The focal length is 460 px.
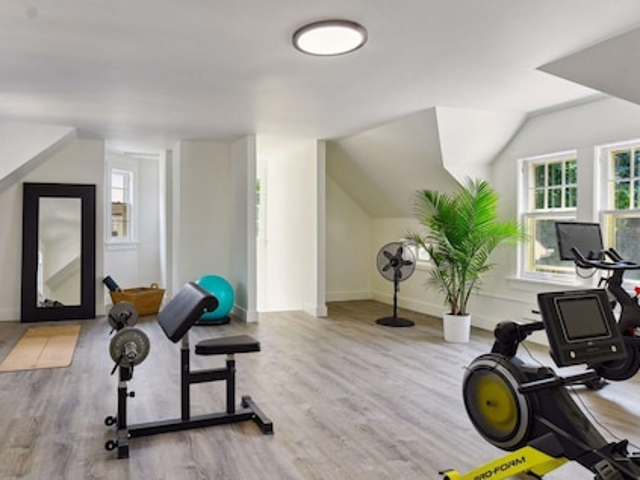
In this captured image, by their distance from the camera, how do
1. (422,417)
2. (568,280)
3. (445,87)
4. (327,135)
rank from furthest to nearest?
(327,135) → (568,280) → (445,87) → (422,417)

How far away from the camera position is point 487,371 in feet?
7.50

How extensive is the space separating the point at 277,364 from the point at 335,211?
4230 millimetres

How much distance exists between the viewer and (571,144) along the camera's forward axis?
195 inches

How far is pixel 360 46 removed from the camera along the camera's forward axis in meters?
3.14

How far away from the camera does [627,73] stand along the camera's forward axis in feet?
11.5

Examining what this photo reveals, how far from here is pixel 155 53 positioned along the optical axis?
124 inches

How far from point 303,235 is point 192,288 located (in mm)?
4244

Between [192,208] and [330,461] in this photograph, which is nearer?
[330,461]

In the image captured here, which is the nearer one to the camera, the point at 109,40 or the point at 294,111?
the point at 109,40

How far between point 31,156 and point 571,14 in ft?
17.5

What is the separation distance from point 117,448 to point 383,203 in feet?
19.1

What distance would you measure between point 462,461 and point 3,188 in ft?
19.2

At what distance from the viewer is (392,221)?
781 cm

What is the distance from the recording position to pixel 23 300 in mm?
5596

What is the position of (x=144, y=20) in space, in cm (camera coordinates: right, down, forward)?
(-104, -130, 264)

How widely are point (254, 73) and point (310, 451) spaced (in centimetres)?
277

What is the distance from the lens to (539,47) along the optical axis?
3351mm

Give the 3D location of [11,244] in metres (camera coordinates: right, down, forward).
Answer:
(-4.04, 0.06, 5.66)

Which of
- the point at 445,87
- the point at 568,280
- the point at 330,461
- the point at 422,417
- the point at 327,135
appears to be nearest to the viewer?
the point at 330,461

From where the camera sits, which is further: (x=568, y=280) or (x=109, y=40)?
(x=568, y=280)

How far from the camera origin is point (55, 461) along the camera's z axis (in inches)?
92.4

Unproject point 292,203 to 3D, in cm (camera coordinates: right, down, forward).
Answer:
(-46, -57, 731)
